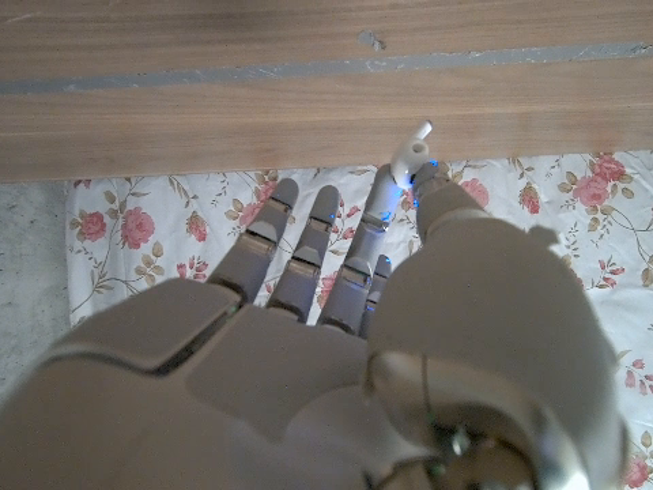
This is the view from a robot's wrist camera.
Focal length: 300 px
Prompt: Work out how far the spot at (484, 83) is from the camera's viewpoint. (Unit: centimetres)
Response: 28.0 centimetres

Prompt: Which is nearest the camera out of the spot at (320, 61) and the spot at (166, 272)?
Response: The spot at (320, 61)

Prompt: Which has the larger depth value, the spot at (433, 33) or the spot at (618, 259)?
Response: The spot at (618, 259)

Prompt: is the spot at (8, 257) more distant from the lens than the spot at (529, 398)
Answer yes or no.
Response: Yes

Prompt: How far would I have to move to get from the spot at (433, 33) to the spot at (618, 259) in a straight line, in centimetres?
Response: 51.5 centimetres

